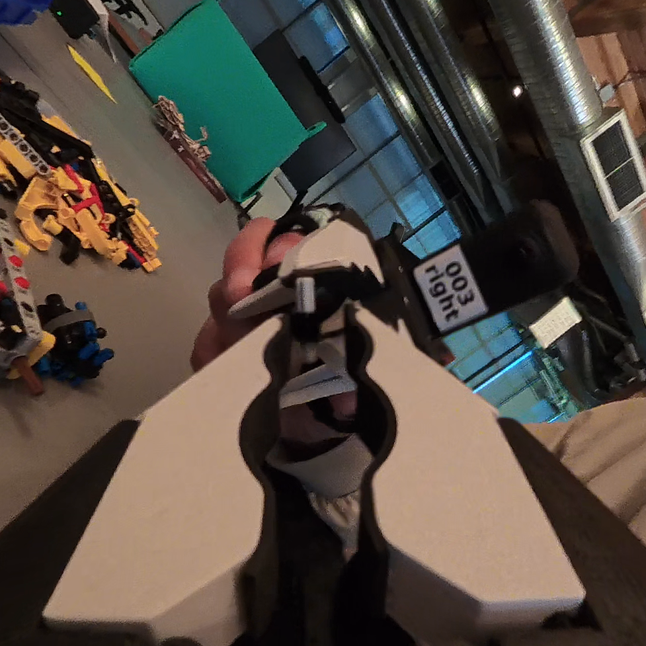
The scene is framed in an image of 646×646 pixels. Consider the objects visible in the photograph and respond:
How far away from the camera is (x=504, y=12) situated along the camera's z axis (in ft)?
11.947

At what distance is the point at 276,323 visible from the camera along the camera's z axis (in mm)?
126

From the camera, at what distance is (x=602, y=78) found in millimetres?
4163

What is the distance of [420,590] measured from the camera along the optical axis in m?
0.066

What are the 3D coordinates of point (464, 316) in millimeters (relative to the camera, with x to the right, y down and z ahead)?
(75, -1, 285)

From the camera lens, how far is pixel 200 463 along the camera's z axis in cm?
8.4

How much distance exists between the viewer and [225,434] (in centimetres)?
9.0

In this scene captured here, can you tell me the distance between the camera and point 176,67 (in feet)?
4.329

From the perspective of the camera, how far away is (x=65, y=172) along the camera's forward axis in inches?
14.64

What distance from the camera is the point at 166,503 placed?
76mm
